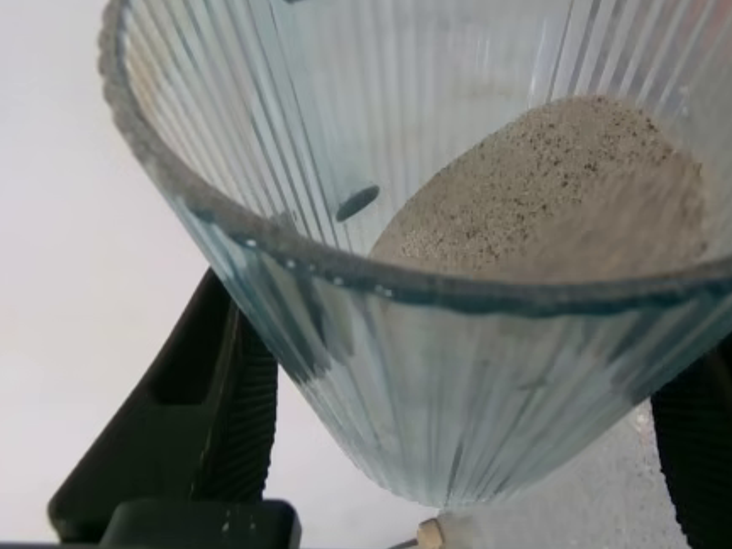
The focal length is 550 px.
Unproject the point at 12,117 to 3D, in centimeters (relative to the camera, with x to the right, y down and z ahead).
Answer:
(-21.7, -9.7, 35.0)

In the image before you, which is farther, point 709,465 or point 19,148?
point 19,148

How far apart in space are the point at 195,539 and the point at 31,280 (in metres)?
0.431

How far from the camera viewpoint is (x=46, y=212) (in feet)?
1.295

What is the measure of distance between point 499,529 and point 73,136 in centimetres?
65.5

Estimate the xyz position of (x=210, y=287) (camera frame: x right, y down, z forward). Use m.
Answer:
(-0.027, 0.002, 0.098)

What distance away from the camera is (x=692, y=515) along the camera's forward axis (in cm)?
8.5

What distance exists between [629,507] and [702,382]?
34.5 centimetres

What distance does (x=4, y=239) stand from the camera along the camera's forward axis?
39.9 cm

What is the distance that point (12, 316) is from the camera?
44.1 centimetres

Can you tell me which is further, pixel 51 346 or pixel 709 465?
pixel 51 346

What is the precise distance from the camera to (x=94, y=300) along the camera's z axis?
1.481ft

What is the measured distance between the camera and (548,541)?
0.547 m

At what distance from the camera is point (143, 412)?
0.261ft

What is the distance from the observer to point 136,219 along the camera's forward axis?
41.7cm

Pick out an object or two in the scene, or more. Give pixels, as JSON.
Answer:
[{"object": "ribbed pale-blue cup", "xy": [521, 214]}]

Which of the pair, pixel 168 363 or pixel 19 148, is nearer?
pixel 168 363

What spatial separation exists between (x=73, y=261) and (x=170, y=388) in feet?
1.278
